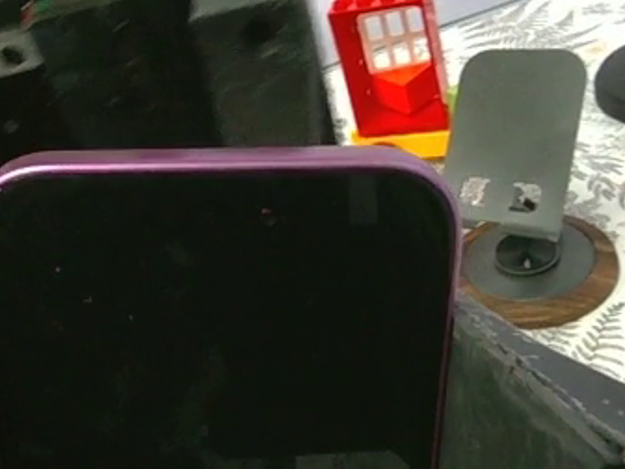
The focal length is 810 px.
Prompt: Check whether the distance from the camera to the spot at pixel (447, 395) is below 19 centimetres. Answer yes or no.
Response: Yes.

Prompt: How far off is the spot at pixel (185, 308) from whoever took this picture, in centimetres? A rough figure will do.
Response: 12 centimetres from the camera.

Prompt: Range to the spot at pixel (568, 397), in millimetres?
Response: 93 millimetres or so.

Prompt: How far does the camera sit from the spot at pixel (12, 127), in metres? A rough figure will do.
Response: 0.20 metres from the camera.

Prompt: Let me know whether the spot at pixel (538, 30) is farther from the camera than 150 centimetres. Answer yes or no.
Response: No.

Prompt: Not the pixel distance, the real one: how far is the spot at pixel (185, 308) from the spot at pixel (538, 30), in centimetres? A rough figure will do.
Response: 65 centimetres

